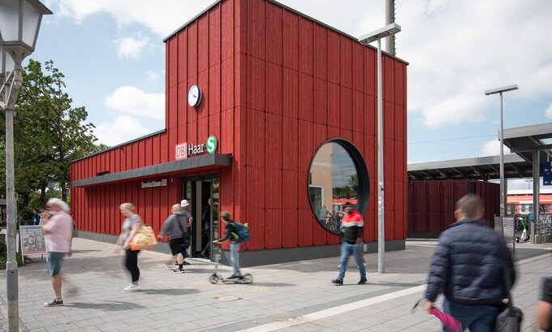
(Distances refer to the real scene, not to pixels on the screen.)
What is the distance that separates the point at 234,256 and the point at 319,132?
5.81m

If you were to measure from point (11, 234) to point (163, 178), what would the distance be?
10059mm

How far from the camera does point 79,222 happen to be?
23487 mm

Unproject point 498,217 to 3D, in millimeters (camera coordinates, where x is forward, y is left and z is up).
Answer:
(15266, -8262, -1931)

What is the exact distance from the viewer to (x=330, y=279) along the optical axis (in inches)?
369

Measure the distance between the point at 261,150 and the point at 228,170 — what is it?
3.59 feet

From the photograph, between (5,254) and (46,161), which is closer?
(5,254)

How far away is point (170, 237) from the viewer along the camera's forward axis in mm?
10212

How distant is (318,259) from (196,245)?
398 centimetres

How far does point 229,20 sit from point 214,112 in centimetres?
264

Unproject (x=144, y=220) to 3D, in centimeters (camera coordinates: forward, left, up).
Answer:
(1600, 506, -210)

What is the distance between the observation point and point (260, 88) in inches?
463

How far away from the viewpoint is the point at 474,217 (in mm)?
3335

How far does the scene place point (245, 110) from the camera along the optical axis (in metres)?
11.4

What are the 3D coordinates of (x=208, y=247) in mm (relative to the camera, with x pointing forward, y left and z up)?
(12868, 2106, -2548)

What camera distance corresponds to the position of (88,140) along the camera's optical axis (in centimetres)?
2989

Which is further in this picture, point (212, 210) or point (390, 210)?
point (390, 210)

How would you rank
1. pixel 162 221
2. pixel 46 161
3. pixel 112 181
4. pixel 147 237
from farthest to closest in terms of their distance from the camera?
pixel 46 161 → pixel 112 181 → pixel 162 221 → pixel 147 237

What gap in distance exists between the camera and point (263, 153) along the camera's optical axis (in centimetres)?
1164

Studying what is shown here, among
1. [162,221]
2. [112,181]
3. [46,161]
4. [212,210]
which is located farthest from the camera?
[46,161]

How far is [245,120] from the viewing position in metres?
11.4

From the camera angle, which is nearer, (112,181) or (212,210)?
(212,210)

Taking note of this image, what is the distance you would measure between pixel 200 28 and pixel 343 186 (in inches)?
278
